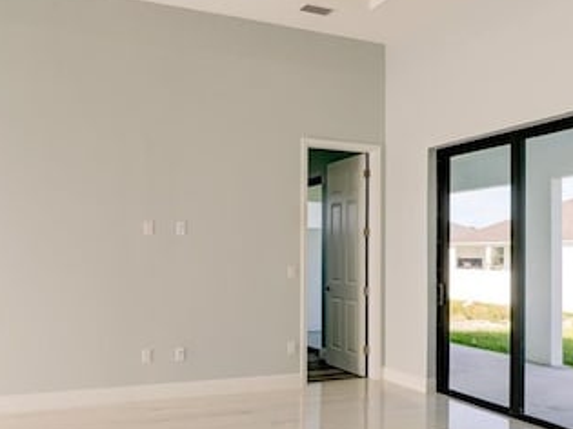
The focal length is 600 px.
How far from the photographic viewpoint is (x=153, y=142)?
17.6ft

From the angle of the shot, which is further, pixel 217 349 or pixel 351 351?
pixel 351 351

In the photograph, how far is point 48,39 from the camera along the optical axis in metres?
5.01

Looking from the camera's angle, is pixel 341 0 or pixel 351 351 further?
pixel 351 351

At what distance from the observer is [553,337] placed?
4813 millimetres

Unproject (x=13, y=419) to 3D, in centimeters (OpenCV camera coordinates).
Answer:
(-214, 160, 457)

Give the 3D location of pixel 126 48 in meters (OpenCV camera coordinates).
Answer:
(-1.40, -1.45, 5.29)

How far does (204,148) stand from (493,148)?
8.39 ft

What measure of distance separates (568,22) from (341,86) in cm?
231

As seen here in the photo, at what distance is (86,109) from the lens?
5.14 m

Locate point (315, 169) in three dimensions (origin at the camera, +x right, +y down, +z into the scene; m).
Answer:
(0.37, -0.57, 7.84)

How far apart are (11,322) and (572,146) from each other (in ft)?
15.1

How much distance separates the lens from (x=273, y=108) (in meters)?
5.87

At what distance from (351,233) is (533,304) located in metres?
2.27

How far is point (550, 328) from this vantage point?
4815 millimetres

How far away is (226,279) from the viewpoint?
220 inches

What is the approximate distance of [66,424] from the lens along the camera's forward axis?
4.46m

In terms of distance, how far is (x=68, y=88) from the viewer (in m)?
5.08

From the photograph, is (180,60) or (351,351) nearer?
(180,60)

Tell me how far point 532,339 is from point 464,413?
817 mm

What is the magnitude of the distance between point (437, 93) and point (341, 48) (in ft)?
3.71
